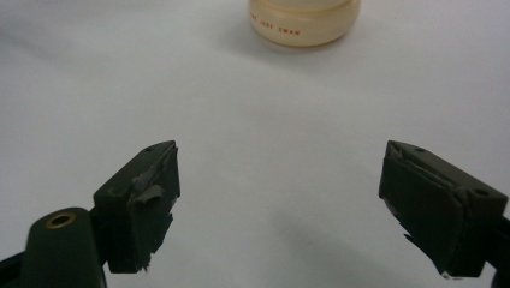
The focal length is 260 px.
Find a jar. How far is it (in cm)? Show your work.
Location: (303, 22)
Edges: (251, 23), (353, 23)
Apparent span = 353 - 251 = 102 px
Actual span ≈ 8.8 cm
Distance from the camera = focal length * actual span / apparent span = 260 * 8.8 / 102 = 22.4 cm
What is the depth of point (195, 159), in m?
0.18
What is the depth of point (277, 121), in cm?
18.9
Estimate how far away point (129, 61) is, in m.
0.24
